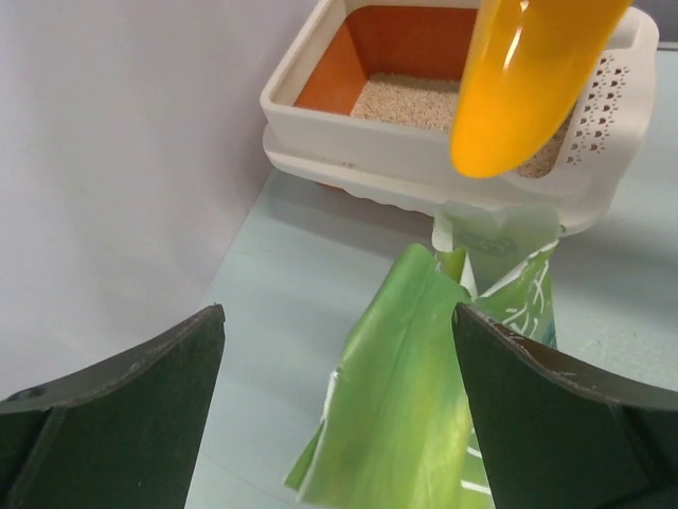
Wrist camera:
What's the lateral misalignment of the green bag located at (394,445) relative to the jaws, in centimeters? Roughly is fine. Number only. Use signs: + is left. -3
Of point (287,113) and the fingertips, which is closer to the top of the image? point (287,113)
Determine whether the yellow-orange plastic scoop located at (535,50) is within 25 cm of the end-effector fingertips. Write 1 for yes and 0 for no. 1
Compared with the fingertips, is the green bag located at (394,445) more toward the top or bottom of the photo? bottom
